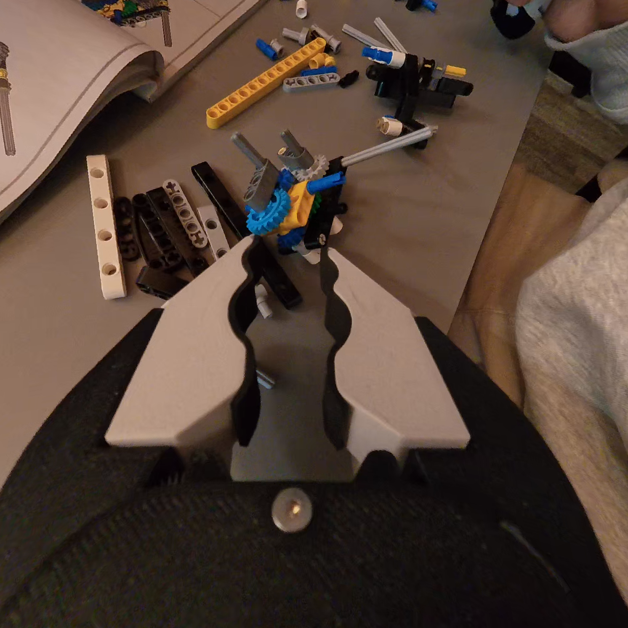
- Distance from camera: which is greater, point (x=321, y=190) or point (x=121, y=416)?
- Point (x=321, y=190).
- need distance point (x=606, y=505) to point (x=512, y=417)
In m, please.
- 0.132 metres.
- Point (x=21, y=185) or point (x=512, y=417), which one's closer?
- Point (x=512, y=417).
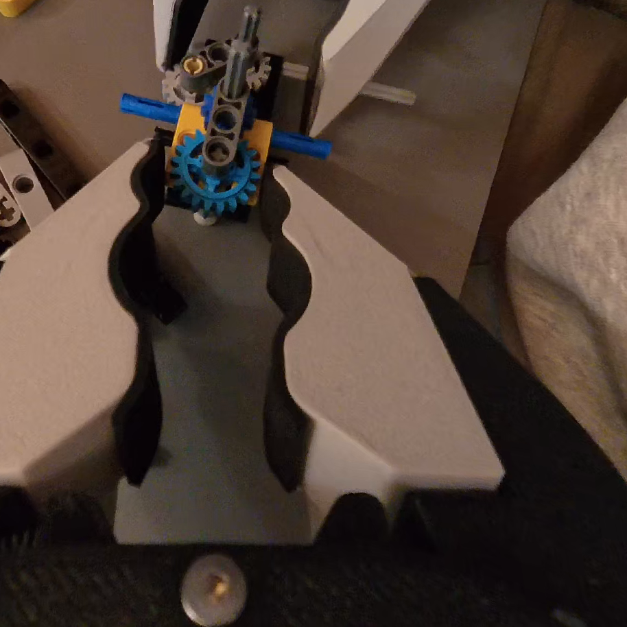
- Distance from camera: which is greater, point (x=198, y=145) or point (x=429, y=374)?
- Point (x=198, y=145).
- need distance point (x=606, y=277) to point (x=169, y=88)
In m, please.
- 0.129 metres.
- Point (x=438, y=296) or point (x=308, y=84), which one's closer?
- Point (x=438, y=296).
